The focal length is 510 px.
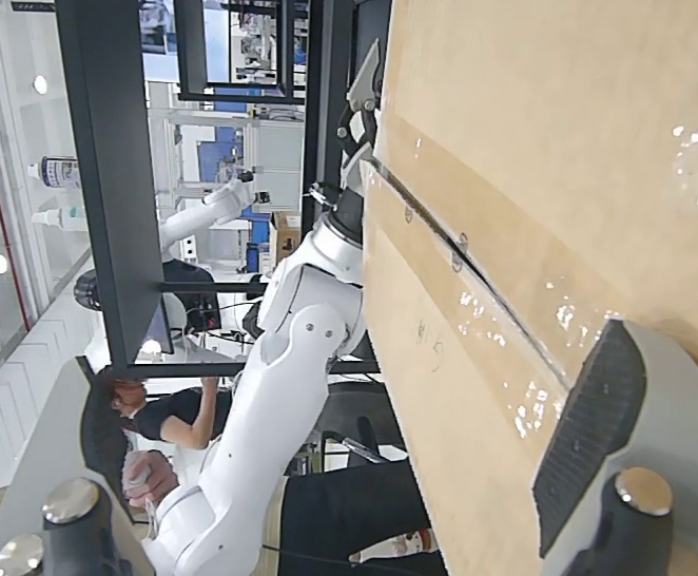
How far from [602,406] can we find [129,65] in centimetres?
88.9

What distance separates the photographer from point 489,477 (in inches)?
7.29

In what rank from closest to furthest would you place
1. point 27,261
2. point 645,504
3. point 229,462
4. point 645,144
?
point 645,504 → point 645,144 → point 229,462 → point 27,261

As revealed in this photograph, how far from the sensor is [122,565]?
69mm

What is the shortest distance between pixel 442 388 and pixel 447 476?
38 mm

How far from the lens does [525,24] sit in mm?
162

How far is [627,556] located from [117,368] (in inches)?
32.16

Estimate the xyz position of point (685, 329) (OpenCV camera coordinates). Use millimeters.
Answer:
(68, 9, 100)

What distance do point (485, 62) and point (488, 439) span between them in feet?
0.461

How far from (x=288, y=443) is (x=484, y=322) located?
34.8 centimetres

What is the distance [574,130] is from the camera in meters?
0.139

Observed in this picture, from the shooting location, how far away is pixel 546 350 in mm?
148

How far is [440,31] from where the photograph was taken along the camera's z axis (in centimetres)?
23.7

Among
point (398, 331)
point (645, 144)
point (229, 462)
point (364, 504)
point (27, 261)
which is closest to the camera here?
point (645, 144)

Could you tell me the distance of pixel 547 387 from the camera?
0.475ft

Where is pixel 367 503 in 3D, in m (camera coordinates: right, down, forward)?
(0.025, 0.377, 0.860)

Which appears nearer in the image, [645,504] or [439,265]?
[645,504]

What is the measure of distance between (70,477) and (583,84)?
5.76 inches

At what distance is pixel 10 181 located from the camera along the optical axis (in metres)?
5.042

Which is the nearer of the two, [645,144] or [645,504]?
[645,504]

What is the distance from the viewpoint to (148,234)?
0.889 m

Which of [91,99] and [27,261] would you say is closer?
[91,99]

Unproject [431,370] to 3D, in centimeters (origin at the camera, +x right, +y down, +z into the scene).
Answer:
(3.9, 4.4, 25.0)
